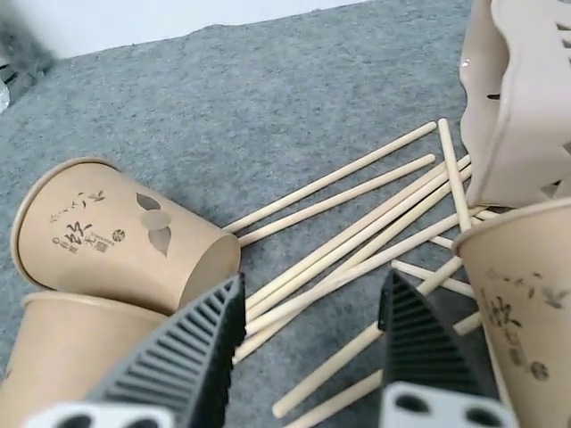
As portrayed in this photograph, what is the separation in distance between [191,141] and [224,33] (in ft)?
0.498

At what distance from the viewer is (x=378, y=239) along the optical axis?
0.215 meters

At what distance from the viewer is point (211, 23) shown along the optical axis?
1.302 feet

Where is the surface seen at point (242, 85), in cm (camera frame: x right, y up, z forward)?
(-3.5, 10.8, 33.4)

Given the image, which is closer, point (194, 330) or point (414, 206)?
point (194, 330)

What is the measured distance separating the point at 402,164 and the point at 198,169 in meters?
0.136

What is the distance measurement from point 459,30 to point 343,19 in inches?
4.01

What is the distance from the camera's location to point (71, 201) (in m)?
0.180

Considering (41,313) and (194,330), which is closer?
(194,330)

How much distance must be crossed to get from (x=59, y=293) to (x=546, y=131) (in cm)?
20.1

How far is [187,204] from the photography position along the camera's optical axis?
261mm

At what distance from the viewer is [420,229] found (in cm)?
21.8

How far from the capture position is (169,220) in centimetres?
18.3

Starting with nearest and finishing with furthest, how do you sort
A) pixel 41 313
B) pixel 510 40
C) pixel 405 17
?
pixel 41 313 → pixel 510 40 → pixel 405 17

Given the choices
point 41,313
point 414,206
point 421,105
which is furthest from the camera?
point 421,105

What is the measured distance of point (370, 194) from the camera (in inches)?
9.43

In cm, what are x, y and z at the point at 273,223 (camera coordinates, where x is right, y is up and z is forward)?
(-0.6, -0.5, 23.5)

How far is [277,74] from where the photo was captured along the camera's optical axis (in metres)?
0.334

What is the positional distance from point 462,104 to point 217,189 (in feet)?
0.572

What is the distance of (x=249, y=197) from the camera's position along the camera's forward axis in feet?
0.837

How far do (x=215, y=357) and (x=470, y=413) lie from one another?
0.053 m

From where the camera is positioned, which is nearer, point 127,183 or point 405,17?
point 127,183

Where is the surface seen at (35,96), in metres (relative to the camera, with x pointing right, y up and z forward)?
(-0.235, 0.112, 0.381)
